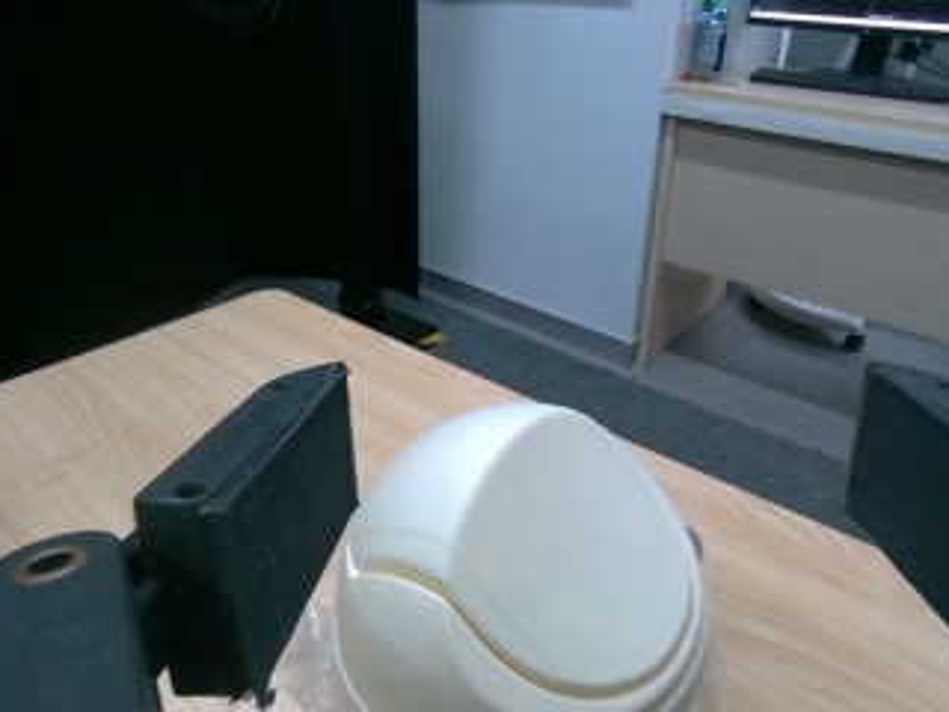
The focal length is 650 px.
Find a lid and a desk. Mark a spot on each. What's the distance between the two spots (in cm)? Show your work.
Lid: pixel (529, 579), depth ~ 18.8 cm
Desk: pixel (926, 164), depth ~ 116.8 cm
Difference in the image plane ~ 81.0 cm
Depth difference = 116.8 - 18.8 = 98.0 cm
Distance = sqrt(difference in the image plane**2 + depth difference**2) = sqrt(81.0**2 + 98.0**2) = 127.1 cm
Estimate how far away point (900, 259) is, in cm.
126.5
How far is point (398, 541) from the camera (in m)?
0.188
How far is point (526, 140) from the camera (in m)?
1.669
